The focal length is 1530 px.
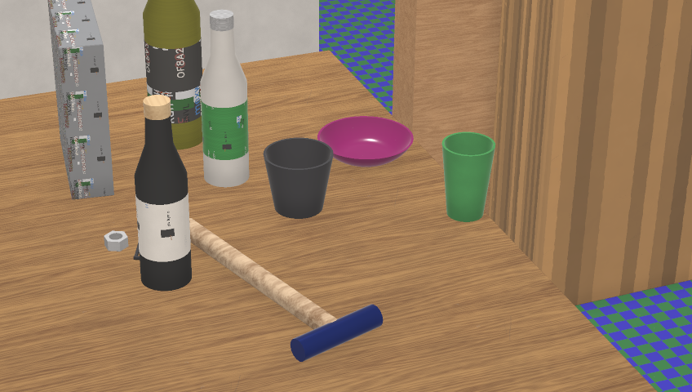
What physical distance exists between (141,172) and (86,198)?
27.6 cm

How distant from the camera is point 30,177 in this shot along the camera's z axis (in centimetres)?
202.2

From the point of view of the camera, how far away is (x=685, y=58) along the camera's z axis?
3.027 meters

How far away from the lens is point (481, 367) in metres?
1.653

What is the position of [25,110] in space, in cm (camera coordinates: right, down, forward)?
(-46.1, -12.3, 219.9)

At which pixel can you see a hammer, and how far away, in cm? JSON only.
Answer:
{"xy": [290, 299], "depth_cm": 172.7}

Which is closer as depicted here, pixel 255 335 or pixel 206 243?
pixel 255 335

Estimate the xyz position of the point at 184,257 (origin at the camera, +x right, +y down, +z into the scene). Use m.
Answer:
(-0.187, 0.072, 1.775)

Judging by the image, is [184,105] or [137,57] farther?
[137,57]

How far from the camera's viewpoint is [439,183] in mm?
2019

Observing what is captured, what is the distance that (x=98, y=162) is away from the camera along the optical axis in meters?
1.953

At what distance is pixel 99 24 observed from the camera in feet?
7.606

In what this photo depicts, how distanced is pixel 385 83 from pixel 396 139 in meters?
2.107

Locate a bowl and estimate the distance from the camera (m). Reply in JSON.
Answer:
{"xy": [366, 140], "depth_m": 2.115}

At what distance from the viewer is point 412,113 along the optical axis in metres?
3.150

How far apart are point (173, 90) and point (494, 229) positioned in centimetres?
47.8

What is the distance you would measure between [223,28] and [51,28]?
9.63 inches

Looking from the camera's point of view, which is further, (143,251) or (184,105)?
(184,105)

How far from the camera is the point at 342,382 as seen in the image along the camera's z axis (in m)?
1.627
